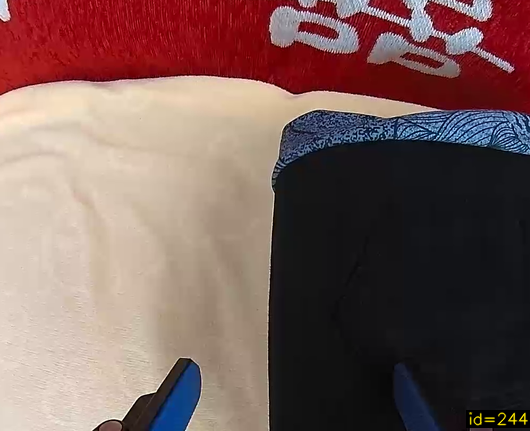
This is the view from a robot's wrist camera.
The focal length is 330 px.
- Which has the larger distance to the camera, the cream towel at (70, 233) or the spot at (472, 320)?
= cream towel at (70, 233)
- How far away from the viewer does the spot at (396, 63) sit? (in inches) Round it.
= 9
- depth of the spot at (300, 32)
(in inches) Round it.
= 9
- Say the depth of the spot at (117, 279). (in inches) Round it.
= 7
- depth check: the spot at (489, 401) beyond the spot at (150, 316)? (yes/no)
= No
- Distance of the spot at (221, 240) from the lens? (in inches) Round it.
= 8
